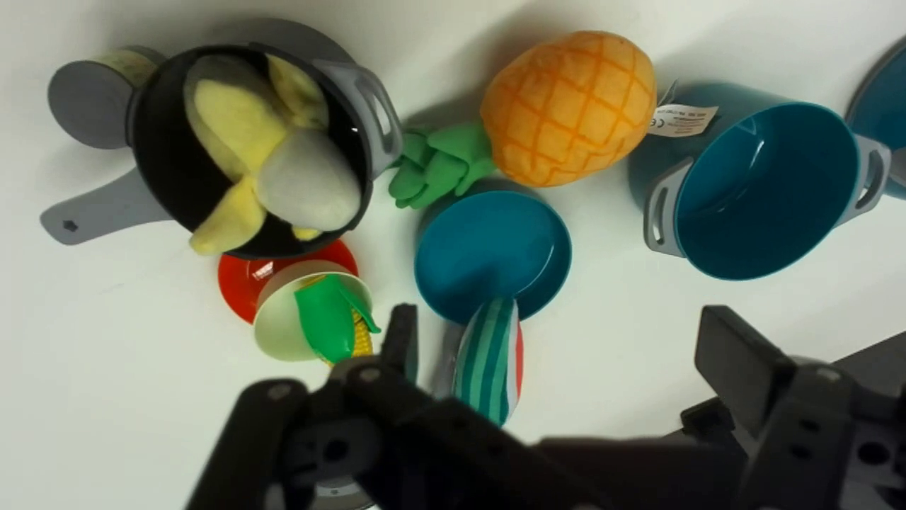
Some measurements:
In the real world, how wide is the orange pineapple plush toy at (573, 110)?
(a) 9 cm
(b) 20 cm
(a)
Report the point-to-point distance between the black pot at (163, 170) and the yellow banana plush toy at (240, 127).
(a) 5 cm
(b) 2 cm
(a)
